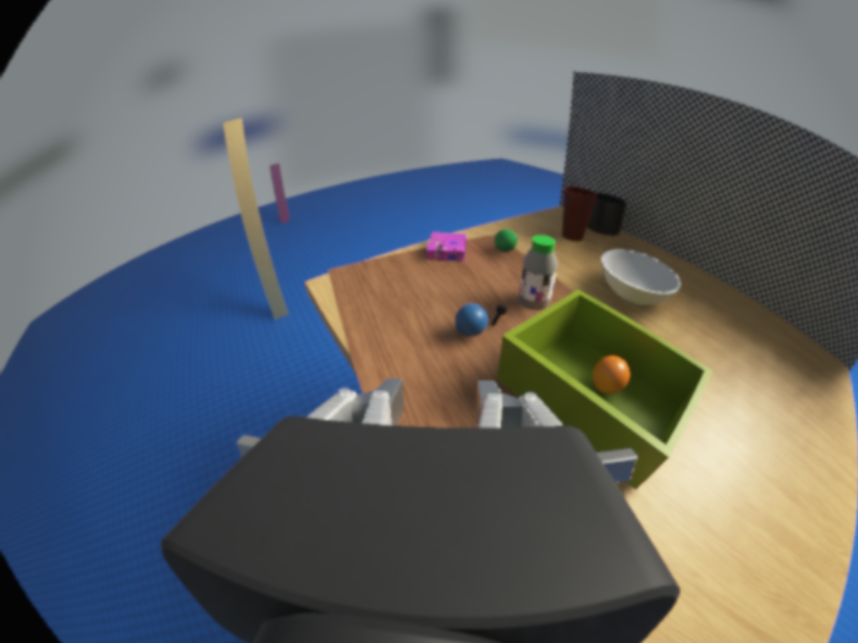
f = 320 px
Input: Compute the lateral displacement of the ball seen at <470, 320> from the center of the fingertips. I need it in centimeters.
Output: Right by 2.0 cm
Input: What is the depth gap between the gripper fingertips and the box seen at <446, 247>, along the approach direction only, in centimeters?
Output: About 41.3 cm
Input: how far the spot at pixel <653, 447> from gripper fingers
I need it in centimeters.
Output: About 17.6 cm
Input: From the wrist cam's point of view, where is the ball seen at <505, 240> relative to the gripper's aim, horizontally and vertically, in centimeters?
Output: Right by 8.6 cm; up by 9.9 cm
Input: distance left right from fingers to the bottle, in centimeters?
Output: Right by 10.8 cm
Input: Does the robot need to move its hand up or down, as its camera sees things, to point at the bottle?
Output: Up
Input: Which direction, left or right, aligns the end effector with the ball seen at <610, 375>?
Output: Right
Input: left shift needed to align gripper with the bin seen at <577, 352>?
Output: Nope
